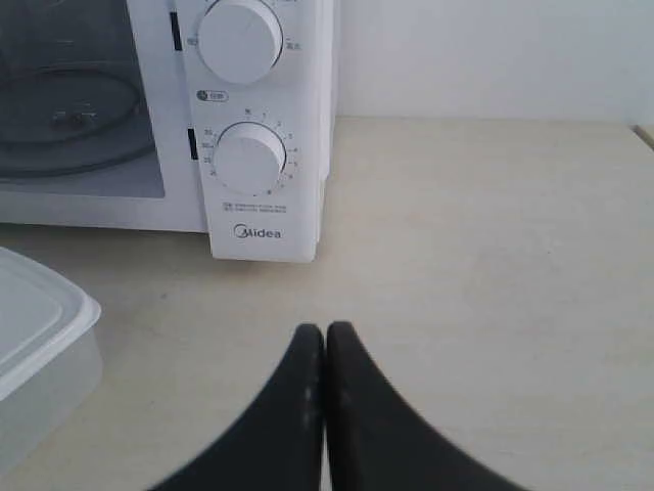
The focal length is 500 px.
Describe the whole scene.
A white microwave with two round dials sits at the back left of a light beige surface, with a pale wall behind it. A whitish plastic container with a lid is partly visible at the left edge. Dark gripper fingers reach in from the bottom, and most of the surface on the right is empty.
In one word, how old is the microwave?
Unknown
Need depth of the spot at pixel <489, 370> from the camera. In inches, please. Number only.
13.2
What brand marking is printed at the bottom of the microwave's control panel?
The word "Midea"
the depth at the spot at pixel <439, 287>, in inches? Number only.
15.9
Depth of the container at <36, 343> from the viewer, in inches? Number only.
10.7
